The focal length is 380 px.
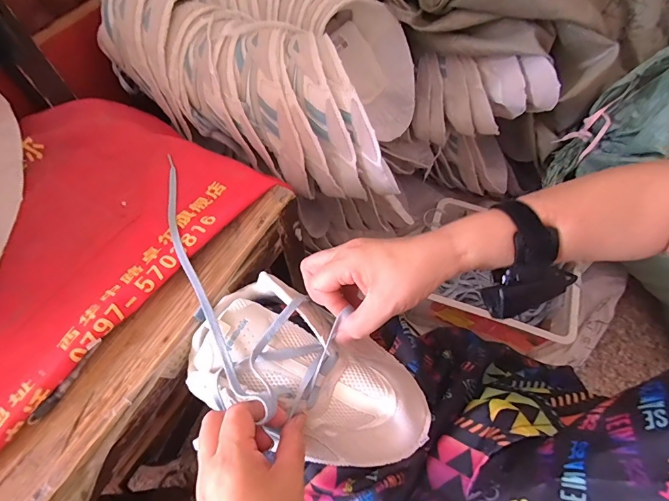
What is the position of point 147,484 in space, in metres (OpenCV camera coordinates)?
(-0.344, 0.431, 0.698)

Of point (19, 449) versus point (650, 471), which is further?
point (19, 449)

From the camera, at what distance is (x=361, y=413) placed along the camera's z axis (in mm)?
327

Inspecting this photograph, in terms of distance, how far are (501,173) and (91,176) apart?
80.0 cm

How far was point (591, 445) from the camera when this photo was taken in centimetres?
21.0

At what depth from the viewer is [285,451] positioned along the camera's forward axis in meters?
0.288

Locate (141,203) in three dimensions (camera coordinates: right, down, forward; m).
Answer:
(-0.224, -0.054, 0.440)

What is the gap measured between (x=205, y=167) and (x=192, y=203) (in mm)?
57

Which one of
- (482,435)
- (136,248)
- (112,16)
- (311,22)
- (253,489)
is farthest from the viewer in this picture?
(311,22)

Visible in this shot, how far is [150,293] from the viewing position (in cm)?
37.5

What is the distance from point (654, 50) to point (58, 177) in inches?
41.41

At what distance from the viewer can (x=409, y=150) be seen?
0.858 metres

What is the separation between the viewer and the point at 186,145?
491 millimetres

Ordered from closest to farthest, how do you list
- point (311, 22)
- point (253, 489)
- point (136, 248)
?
point (253, 489) → point (136, 248) → point (311, 22)

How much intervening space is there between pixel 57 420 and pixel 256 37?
1.557 feet

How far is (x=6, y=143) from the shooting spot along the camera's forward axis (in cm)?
44.5

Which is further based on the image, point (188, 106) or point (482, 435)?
point (188, 106)

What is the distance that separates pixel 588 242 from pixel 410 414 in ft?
0.673

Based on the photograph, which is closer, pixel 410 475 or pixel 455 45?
pixel 410 475

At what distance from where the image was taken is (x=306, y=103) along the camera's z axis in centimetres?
49.0

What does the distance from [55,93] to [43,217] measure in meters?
0.178

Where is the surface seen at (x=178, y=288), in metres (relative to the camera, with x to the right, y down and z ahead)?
(-0.160, 0.038, 0.388)

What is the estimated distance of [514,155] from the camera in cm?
97.9
